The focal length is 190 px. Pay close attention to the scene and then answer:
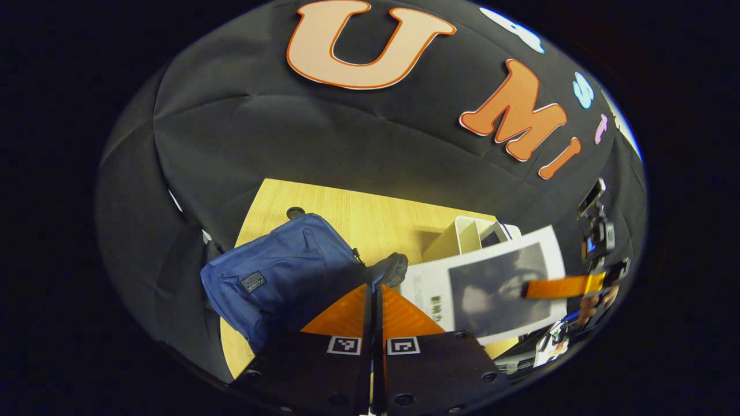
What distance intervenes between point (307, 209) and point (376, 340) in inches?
20.30

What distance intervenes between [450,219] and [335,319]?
0.697 m

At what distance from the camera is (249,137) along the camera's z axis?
38.2cm

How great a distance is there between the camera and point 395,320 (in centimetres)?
8.4

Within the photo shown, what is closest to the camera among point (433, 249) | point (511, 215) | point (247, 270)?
point (247, 270)

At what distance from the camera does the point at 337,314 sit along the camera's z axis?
90 millimetres

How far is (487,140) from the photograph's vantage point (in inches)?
16.17

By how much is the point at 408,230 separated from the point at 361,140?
35.0 cm

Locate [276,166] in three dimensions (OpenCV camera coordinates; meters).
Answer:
(-0.287, -0.165, 0.508)

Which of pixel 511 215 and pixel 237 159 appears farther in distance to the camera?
pixel 511 215

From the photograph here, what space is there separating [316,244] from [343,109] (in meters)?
0.349

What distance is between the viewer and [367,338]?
0.224 ft

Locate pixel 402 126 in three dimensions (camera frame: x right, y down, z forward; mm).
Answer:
(82, -241, 408)

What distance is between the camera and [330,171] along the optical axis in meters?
0.552

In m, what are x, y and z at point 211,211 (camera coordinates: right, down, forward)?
(-0.580, -0.006, 0.497)

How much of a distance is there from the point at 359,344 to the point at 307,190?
0.587 meters

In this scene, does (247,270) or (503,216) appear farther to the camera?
(503,216)

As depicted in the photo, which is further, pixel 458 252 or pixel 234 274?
pixel 458 252

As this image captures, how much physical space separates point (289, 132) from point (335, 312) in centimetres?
47.3

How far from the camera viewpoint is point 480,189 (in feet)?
2.064

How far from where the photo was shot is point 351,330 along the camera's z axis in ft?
0.244

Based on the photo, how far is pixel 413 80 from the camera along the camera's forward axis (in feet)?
0.937

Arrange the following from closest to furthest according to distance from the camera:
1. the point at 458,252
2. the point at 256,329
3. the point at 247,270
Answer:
the point at 256,329 < the point at 247,270 < the point at 458,252
